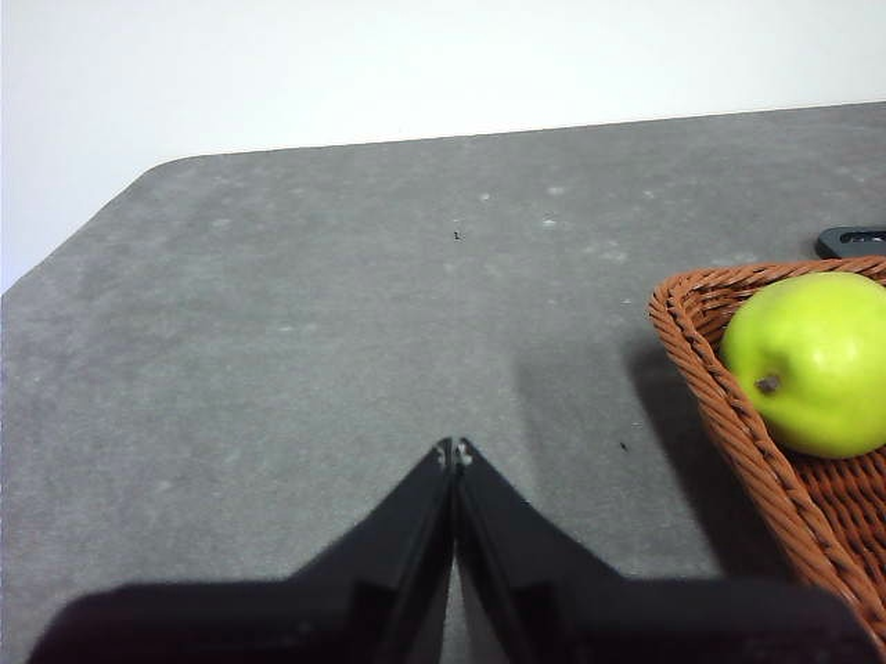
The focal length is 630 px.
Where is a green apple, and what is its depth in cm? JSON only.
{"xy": [805, 345], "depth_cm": 22.7}
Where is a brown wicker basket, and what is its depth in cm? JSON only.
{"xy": [817, 540], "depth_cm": 18.4}
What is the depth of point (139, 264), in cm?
50.0
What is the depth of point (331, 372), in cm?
36.0
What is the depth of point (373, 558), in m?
0.084
